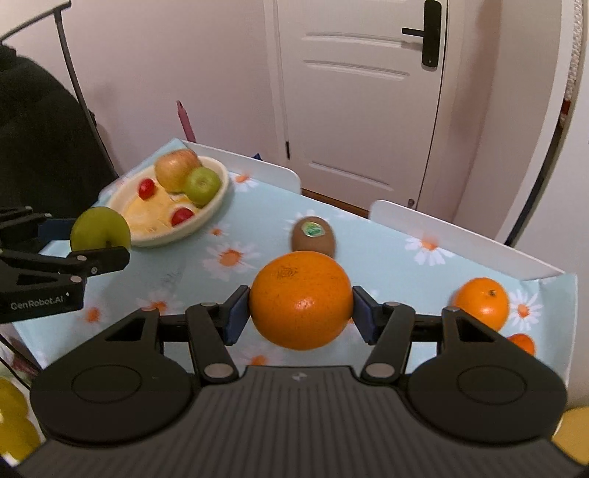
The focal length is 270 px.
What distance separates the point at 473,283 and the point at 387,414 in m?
0.229

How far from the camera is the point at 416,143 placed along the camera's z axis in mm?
1078

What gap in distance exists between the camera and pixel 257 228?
347mm

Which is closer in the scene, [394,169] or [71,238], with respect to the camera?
[71,238]

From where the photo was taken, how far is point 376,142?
47.10 inches

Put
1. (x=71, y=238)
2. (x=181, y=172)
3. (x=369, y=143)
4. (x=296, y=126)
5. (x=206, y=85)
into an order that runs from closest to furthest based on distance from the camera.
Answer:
(x=71, y=238) < (x=181, y=172) < (x=206, y=85) < (x=369, y=143) < (x=296, y=126)

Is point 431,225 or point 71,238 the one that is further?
point 431,225

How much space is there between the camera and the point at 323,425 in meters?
0.040

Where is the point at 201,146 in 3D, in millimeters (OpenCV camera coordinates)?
(-171, -141, 456)

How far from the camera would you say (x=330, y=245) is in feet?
0.924

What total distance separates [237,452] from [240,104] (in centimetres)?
132.2

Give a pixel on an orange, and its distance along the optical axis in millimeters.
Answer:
(301,309), 114 millimeters

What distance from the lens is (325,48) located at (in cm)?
102.7

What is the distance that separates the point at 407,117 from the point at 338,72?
361 mm

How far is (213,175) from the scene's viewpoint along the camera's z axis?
1.174 feet

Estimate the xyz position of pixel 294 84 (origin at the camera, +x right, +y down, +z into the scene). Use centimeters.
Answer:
(-1.2, -69.8, 123.0)

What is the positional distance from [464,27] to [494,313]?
1.006 meters

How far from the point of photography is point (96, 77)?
58.1 cm
